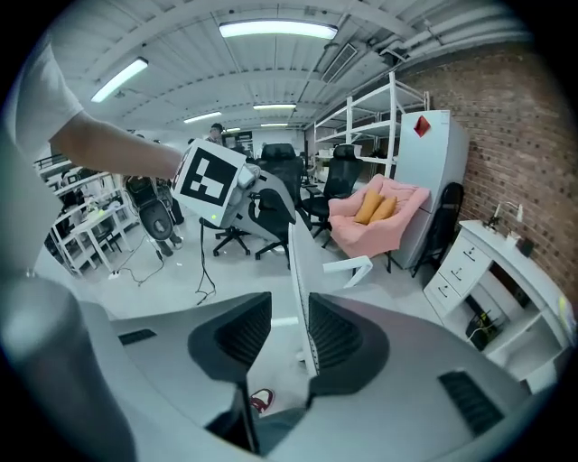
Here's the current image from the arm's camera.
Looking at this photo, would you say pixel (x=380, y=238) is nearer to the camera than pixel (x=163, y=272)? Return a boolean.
true
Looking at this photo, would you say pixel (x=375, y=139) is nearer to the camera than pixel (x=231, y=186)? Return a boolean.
false
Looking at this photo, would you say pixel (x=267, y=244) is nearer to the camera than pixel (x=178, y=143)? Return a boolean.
true
